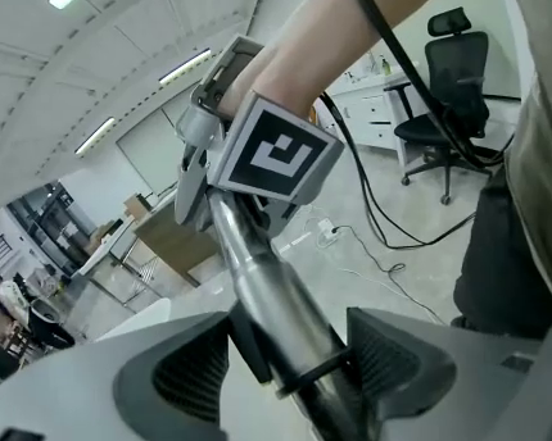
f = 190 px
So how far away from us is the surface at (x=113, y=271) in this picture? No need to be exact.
3.6 m from the camera.
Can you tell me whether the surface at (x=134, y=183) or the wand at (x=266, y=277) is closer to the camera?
The wand at (x=266, y=277) sits closer.
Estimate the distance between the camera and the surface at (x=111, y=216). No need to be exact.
I'd say 5.2 m.
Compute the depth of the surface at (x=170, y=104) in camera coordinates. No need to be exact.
Close to 4.5 m.
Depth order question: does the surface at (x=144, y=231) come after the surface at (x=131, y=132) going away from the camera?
No
